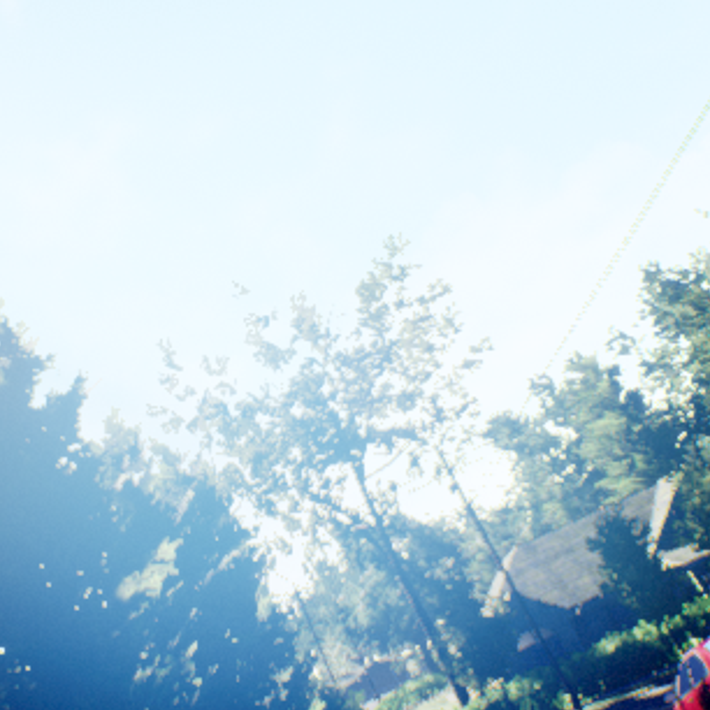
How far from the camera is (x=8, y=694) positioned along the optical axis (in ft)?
29.7

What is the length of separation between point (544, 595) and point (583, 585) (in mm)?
2257

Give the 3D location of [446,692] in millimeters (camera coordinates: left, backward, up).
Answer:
(-8446, -80591, -34586)

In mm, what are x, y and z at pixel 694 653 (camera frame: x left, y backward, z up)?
(-5550, -14030, -5024)

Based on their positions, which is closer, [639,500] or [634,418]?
[639,500]

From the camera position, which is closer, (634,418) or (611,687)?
(611,687)

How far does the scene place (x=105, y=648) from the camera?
926cm

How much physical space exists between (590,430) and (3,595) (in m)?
81.7

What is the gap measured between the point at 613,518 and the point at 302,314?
655 inches

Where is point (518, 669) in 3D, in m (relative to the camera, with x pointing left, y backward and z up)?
(-8.41, -43.69, -17.18)

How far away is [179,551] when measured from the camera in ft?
50.4

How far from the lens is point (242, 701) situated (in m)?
14.5

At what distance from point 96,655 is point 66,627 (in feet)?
1.75

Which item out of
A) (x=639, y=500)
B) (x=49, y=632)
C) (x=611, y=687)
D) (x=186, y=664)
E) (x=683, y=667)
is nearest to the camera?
(x=49, y=632)

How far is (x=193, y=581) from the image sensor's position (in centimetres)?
1577

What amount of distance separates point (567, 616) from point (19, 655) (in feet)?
136

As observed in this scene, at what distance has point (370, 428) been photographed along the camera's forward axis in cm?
4198

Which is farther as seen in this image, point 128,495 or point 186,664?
point 128,495

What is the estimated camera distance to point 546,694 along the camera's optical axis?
114 ft

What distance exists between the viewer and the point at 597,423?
8217 cm

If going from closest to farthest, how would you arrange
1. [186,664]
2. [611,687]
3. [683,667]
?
[186,664] < [683,667] < [611,687]

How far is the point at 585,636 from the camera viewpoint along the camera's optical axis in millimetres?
45167

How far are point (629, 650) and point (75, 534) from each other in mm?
31092
